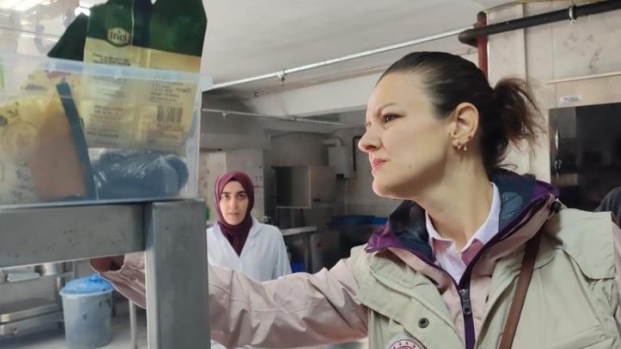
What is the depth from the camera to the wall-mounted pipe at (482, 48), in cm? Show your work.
Edge pixels: (482, 10), (483, 73)
Real size across the line of sight ≈ 32.9 cm
Size in pixels = √((483 - 482)² + (73 - 10)²) = 63 px
Focal length ≈ 520 px
Depth = focal length · real size / size in pixels = 520 · 32.9 / 63 = 271.6 cm
